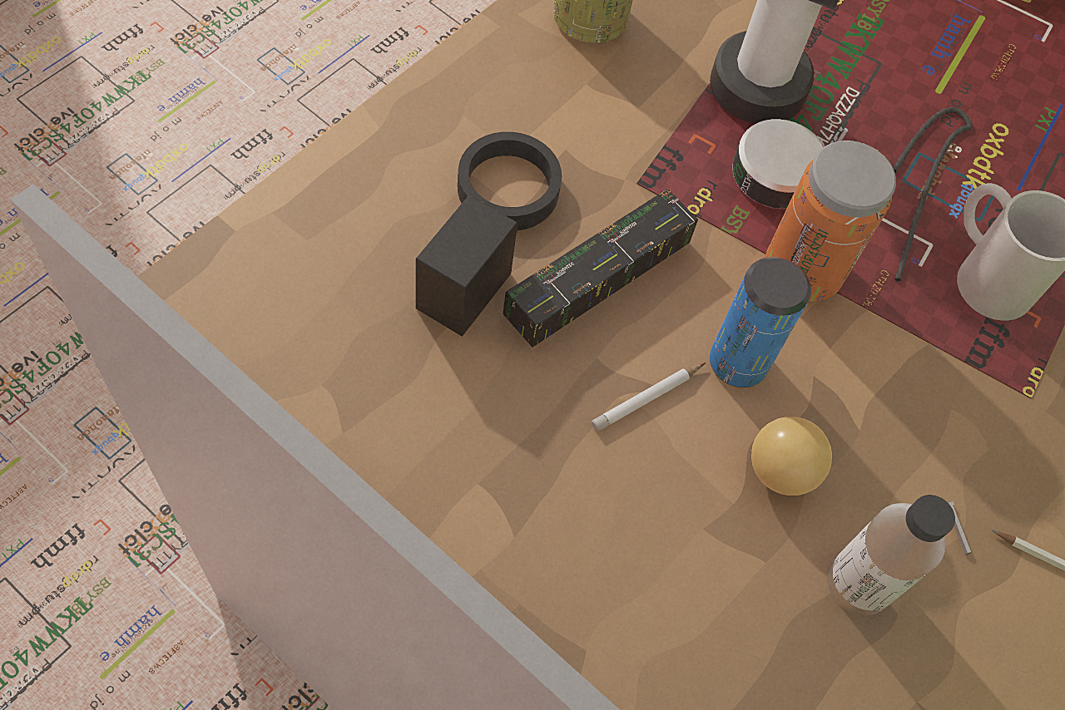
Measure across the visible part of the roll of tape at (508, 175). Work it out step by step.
Actual size: about 9.8 cm
Edges: (464, 153), (558, 200)
Apparent size = sqrt((558 - 464)^2 + (200 - 153)^2) = 105 px
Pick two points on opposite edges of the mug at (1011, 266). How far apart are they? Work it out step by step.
Actual size: about 11.6 cm
Edges: (1006, 320), (1018, 194)
Apparent size = sqrt((1018 - 1006)^2 + (320 - 194)^2) = 127 px
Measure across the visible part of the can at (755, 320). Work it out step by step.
Actual size: about 5.0 cm
Edges: (730, 308), (787, 336)
Apparent size = sqrt((787 - 730)^2 + (336 - 308)^2) = 64 px
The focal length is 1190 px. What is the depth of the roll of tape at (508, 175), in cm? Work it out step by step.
Depth = focal length * actual size / apparent size = 1190 * 9.8 / 105 = 111.1 cm
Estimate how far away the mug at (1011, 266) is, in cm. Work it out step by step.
Depth = focal length * actual size / apparent size = 1190 * 11.6 / 127 = 108.7 cm
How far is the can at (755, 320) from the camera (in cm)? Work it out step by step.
Depth = focal length * actual size / apparent size = 1190 * 5.0 / 64 = 93.0 cm
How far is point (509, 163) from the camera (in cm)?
112.1
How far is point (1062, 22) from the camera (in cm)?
126.8
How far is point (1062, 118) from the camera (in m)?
1.204
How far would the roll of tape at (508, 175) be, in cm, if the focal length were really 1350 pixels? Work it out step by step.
Depth = focal length * actual size / apparent size = 1350 * 9.8 / 105 = 126.0 cm
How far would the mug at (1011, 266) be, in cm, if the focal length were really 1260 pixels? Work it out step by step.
Depth = focal length * actual size / apparent size = 1260 * 11.6 / 127 = 115.1 cm
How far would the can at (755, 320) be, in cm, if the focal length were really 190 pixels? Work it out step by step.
Depth = focal length * actual size / apparent size = 190 * 5.0 / 64 = 14.8 cm
